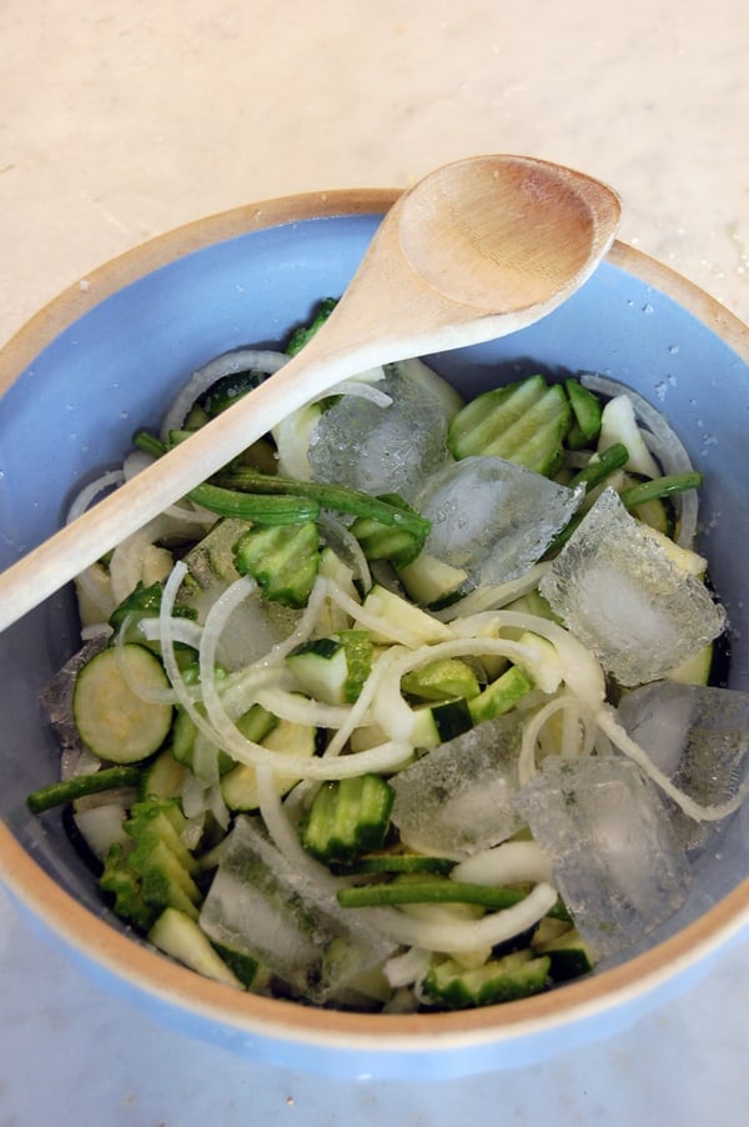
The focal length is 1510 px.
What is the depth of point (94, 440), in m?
0.57
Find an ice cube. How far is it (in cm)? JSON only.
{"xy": [606, 847], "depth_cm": 49.4}
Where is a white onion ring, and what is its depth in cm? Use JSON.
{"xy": [659, 447], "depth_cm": 58.1}
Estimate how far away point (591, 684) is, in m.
0.53
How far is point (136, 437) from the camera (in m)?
0.58
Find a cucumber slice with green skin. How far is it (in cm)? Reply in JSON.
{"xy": [487, 981], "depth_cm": 46.1}
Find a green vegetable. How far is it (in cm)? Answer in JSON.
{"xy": [436, 895], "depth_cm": 47.9}
